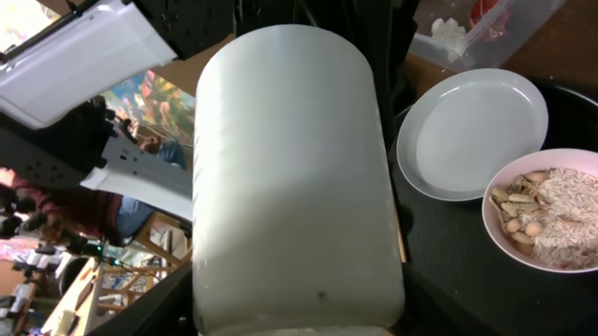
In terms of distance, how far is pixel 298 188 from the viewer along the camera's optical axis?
0.07 meters

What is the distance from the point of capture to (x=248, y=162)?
0.08 m

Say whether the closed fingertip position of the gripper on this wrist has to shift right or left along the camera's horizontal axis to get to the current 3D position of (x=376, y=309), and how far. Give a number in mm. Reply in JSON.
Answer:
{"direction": "right", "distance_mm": 19}

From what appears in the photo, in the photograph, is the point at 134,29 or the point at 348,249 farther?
the point at 134,29

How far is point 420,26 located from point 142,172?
0.55 metres

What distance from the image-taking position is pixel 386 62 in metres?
0.13

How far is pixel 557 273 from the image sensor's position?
295 millimetres

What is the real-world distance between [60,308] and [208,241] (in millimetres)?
2000

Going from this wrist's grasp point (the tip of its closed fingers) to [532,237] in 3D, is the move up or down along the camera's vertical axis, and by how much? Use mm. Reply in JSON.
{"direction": "down", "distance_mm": 36}

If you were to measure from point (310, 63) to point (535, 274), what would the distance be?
35.3cm

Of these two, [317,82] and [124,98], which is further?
[124,98]

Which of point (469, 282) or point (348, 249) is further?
point (469, 282)

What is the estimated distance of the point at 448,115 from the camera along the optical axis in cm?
45.0

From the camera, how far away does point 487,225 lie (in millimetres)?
315

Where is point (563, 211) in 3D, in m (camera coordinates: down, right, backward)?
(0.043, 0.258, -0.290)

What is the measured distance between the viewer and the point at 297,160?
0.251 ft

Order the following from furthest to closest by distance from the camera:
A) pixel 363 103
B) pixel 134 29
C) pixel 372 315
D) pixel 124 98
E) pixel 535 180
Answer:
pixel 124 98, pixel 535 180, pixel 134 29, pixel 363 103, pixel 372 315

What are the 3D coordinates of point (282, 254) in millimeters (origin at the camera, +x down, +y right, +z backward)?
(20, -3, -70)

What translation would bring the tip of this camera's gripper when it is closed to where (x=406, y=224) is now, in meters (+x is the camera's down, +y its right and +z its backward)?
(0.047, 0.158, -0.337)

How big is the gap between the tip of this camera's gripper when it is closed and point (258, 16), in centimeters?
12.2

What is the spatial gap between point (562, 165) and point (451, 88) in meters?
0.19

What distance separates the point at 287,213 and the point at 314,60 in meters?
0.05

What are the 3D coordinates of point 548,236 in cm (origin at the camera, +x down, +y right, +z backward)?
(6.8, 24.6, -29.3)

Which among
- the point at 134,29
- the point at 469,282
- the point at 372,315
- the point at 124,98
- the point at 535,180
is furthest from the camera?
the point at 124,98

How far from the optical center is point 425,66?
0.53 m

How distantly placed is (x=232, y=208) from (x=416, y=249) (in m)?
0.39

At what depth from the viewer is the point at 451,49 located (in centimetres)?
39.5
